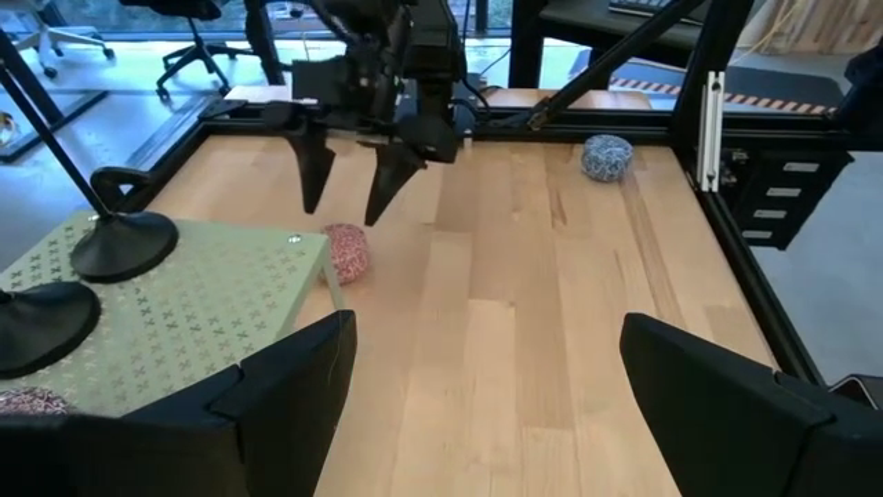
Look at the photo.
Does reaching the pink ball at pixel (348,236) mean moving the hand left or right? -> left
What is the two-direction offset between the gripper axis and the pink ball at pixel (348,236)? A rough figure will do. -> left: 12 centimetres, down: 10 centimetres
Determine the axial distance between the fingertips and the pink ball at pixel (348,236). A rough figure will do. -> 37 centimetres
